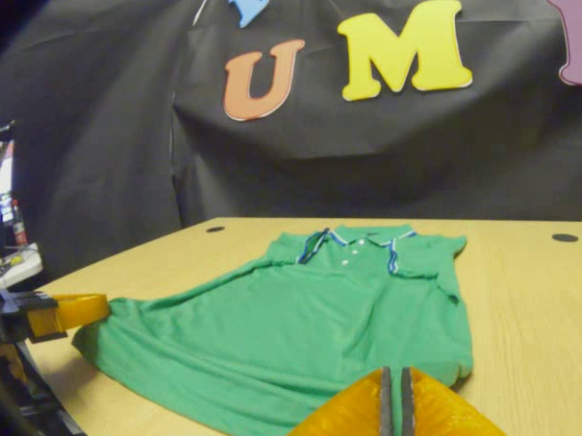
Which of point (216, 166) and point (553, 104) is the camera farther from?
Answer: point (216, 166)
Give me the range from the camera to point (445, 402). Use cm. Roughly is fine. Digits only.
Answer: 9
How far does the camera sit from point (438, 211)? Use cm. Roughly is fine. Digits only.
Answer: 70
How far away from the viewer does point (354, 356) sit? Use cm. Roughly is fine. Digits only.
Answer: 25
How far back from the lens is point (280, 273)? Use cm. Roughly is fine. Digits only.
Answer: 47
